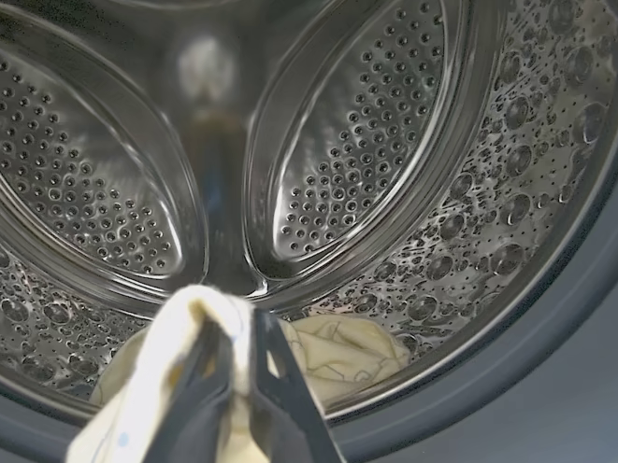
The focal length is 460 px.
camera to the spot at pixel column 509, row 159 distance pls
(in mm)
397 mm
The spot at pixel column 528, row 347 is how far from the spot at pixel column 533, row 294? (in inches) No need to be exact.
1 in
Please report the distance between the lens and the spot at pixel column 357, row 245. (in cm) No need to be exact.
49 cm
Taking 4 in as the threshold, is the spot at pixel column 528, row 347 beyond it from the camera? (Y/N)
Y
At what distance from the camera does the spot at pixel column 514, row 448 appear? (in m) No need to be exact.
0.18 m
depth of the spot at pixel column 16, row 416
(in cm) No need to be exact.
18 cm
